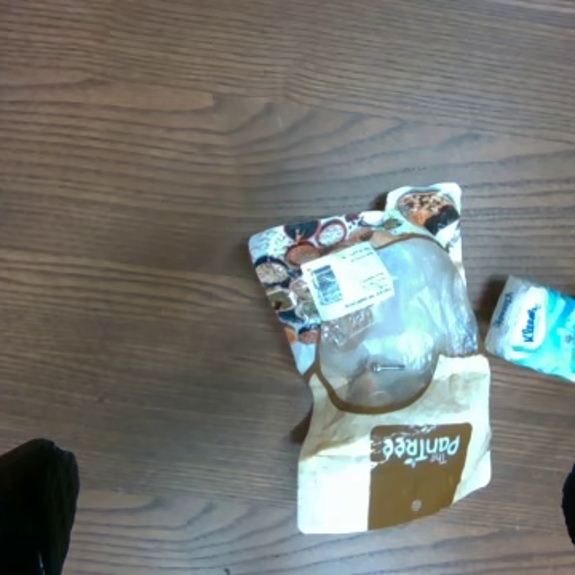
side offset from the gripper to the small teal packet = 0.146 meters to the right
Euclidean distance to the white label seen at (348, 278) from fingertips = 0.226 meters
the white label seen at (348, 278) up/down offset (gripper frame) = 0.062 meters down
